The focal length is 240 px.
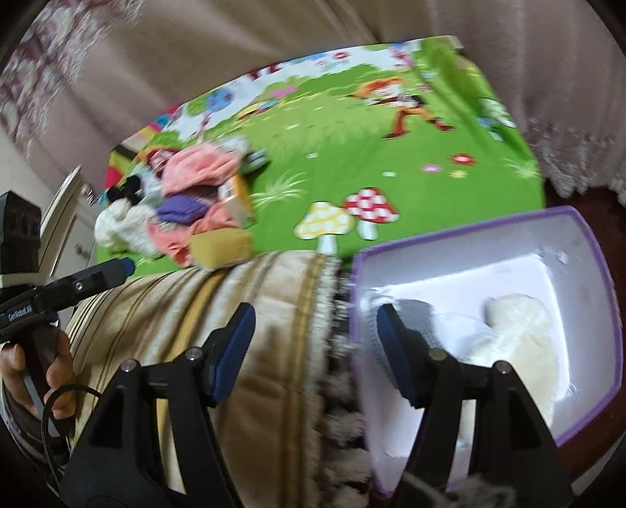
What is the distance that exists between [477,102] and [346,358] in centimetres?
41.0

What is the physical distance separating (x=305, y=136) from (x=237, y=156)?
14.4cm

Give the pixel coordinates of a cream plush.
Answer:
(524, 332)

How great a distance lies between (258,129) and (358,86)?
246 millimetres

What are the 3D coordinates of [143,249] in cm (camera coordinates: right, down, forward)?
(-27.8, 1.0, 31.5)

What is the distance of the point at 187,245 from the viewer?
0.23m

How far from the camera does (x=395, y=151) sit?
299 millimetres

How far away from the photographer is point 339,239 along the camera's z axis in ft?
0.82

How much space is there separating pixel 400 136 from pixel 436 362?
1.075ft

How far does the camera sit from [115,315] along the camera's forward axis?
0.18 metres

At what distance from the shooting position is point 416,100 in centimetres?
36.3

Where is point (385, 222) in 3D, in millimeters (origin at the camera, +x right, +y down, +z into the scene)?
(73, -22, 245)

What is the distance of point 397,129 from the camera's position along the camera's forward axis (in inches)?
12.74

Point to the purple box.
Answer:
(599, 297)

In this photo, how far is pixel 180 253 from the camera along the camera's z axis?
229 mm

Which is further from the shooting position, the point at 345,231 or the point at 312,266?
the point at 345,231

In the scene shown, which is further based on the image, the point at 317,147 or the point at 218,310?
the point at 317,147

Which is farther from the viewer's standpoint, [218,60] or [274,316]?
[218,60]

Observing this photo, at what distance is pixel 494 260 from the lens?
0.27 m
